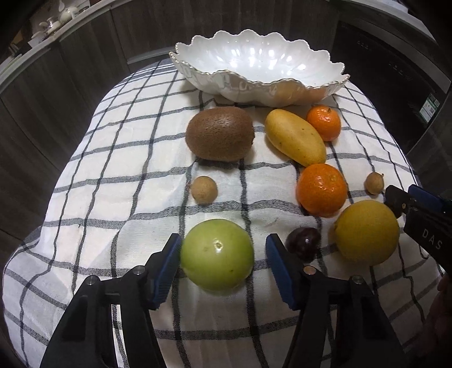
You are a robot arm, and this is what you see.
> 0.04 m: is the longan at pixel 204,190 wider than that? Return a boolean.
False
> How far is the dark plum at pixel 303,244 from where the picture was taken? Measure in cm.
About 11.1 cm
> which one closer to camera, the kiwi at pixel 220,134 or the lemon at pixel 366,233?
The lemon
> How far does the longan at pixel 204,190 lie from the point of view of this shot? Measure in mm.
About 140 mm
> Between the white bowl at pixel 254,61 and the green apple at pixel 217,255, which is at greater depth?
The white bowl
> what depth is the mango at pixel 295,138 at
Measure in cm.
About 15.0 cm
